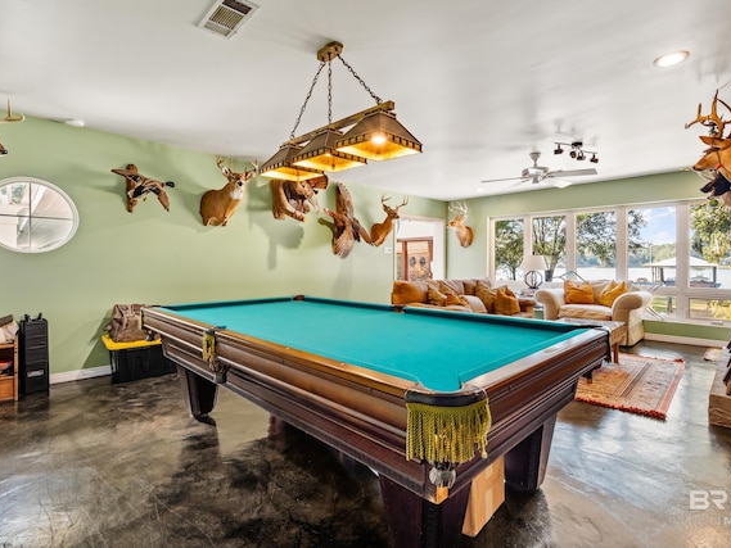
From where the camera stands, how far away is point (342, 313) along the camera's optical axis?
2.73 metres

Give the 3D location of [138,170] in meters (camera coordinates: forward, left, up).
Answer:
(4.24, 2.46, 1.13)

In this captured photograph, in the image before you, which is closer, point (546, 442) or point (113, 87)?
point (546, 442)

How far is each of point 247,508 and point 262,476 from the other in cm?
28

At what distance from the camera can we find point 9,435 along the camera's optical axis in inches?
105

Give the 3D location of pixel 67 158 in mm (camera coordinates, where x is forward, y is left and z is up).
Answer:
(3810, 2897, 1125)

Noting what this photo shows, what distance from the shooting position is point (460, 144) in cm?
442

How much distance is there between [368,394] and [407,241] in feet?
28.9

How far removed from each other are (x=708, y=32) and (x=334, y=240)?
4712mm

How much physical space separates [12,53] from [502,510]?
3.84 meters

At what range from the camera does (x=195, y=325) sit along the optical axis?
210 centimetres

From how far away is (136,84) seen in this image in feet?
9.54

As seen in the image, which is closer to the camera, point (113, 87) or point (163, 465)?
point (163, 465)

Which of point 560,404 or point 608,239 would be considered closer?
point 560,404

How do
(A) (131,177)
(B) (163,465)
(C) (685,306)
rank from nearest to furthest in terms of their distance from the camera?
1. (B) (163,465)
2. (A) (131,177)
3. (C) (685,306)

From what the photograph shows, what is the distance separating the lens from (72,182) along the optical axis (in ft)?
12.6

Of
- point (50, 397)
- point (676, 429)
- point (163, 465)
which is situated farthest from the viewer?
point (50, 397)

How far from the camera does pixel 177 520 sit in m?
1.79

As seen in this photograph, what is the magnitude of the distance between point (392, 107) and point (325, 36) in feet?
2.09

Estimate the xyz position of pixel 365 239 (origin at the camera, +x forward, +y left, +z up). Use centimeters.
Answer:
(647, 0, 58)

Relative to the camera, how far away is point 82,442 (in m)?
2.57

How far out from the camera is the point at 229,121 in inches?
145

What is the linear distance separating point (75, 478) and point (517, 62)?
3.64 m
